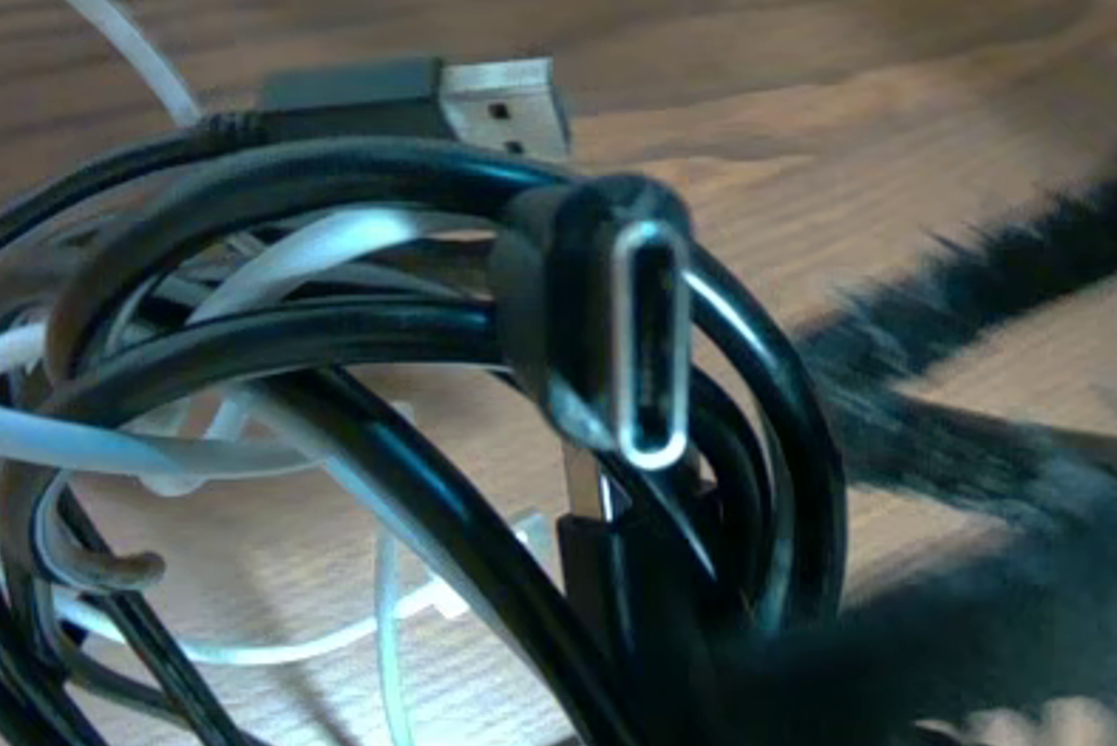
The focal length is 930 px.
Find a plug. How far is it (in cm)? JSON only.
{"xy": [591, 248], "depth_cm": 6.4}
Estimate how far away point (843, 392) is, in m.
0.111
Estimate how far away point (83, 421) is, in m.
0.080
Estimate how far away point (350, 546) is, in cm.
23.4
